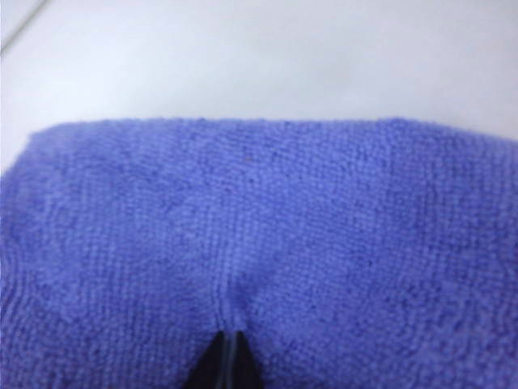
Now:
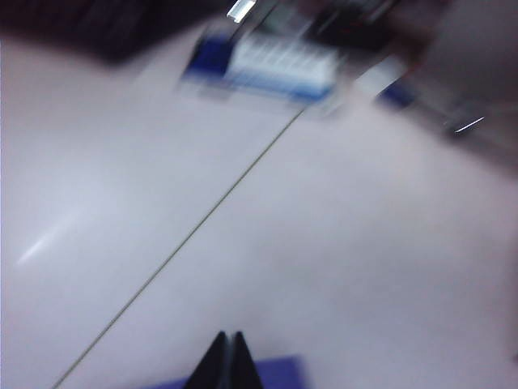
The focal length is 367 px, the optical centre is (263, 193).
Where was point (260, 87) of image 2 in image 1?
out of view
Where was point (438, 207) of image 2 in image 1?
out of view
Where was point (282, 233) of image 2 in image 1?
out of view
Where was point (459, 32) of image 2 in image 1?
out of view
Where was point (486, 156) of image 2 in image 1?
out of view
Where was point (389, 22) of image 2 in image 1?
out of view
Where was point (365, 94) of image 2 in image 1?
out of view
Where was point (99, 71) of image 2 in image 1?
out of view
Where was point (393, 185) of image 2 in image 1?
out of view
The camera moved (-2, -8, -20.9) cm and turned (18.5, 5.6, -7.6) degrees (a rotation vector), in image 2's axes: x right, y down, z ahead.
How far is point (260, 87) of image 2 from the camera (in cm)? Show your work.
Same point in image 1: out of view, so can't triangulate
Depth ~ 47.1 cm
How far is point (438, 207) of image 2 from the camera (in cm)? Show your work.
Same point in image 1: out of view, so can't triangulate
Depth ~ 43.4 cm
